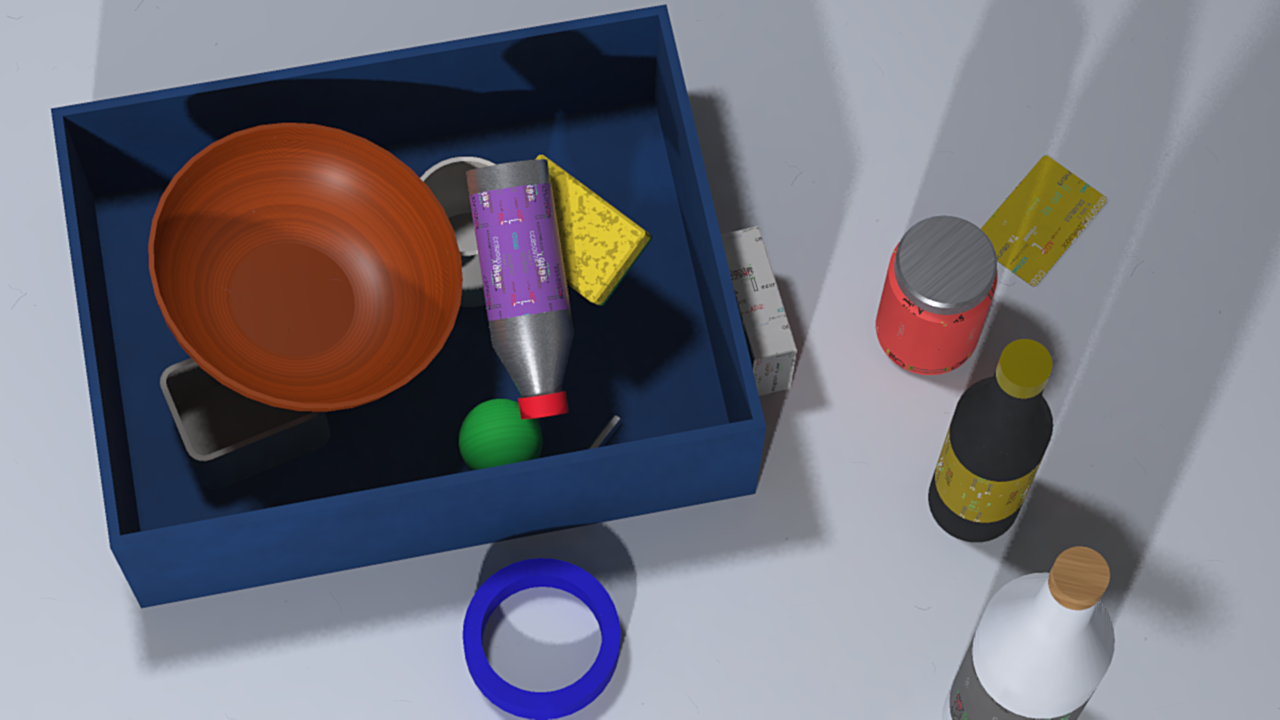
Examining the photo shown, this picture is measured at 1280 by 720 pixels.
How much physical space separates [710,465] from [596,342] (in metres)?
0.148

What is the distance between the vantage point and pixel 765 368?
5.731 ft

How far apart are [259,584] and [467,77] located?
357mm

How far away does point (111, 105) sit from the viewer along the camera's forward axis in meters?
1.731

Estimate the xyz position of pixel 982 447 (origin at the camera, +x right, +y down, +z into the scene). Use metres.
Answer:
(0.204, 0.052, 1.620)

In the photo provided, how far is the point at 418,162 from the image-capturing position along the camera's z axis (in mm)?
1849

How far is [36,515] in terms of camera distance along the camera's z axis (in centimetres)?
175.2

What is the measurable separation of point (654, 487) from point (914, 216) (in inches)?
11.10

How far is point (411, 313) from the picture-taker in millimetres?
1725

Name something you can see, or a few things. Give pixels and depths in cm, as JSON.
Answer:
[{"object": "box", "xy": [760, 310], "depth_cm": 174.2}, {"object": "bottle", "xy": [1038, 646], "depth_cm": 149.5}]

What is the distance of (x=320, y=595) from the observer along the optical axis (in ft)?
5.689

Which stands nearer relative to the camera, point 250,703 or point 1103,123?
point 250,703

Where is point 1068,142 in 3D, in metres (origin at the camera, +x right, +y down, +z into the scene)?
(0.294, -0.149, 1.866)

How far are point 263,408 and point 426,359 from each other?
157 millimetres

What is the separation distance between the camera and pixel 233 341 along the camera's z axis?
1698 millimetres

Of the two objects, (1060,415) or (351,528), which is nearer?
(351,528)

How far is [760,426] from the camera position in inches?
65.13
